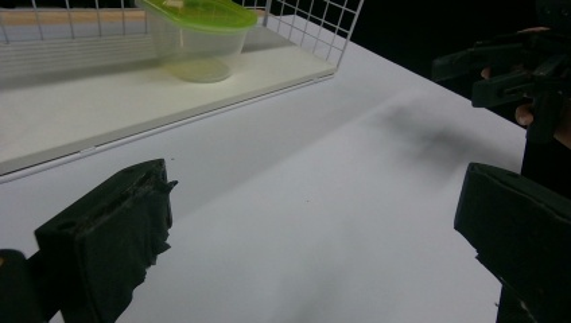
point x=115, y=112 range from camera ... 22 centimeters.
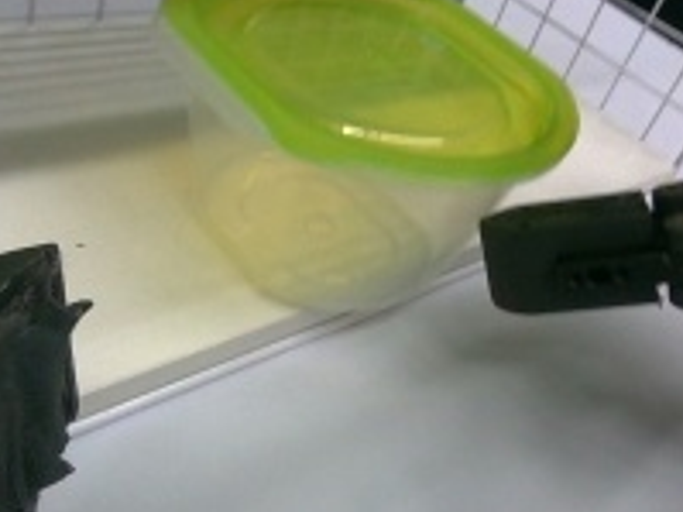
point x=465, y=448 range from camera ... 20 centimeters.
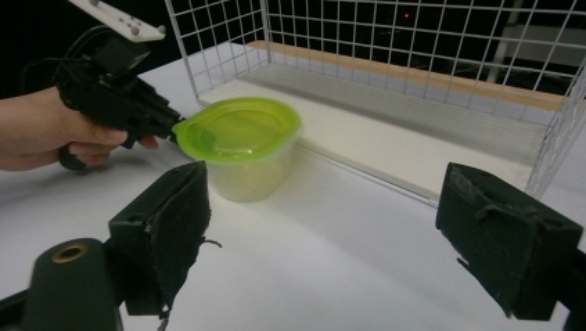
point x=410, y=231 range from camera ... 24 centimeters.
